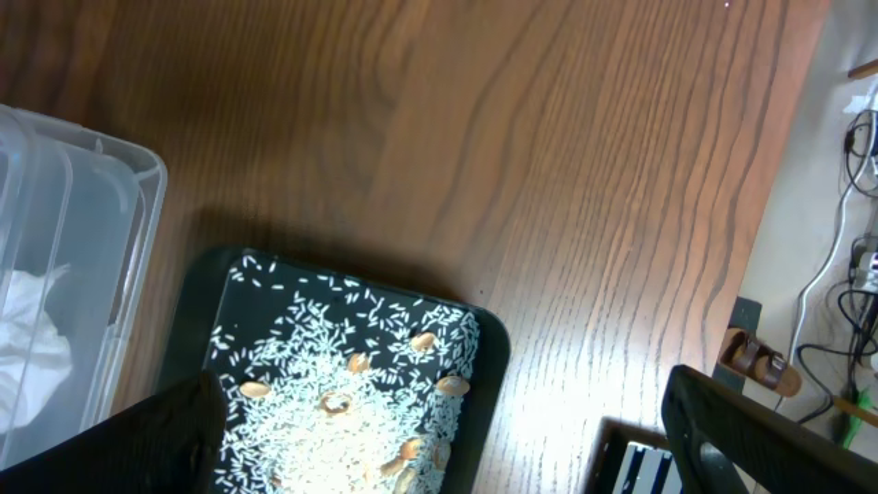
**How much lateral travel brings the tool tip in line with the black tray at (187,356)? Roughly is fine.**
16 centimeters left

**Moving forward 30 centimeters along where it's aimed, does the hand stay short of the black tray at (187,356)? (Y/N)**
N

